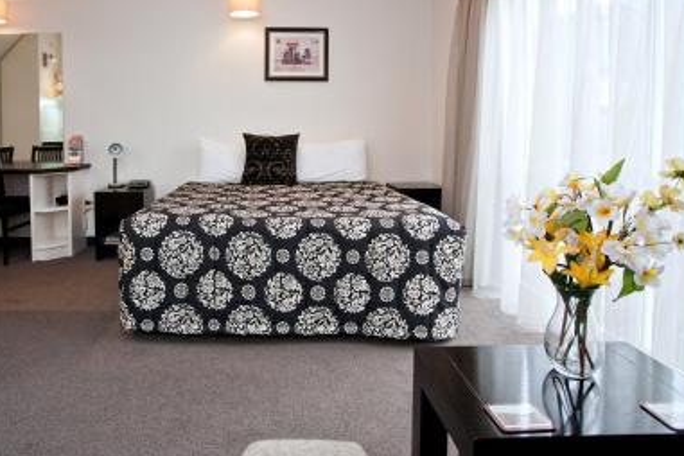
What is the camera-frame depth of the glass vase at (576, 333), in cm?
129.9
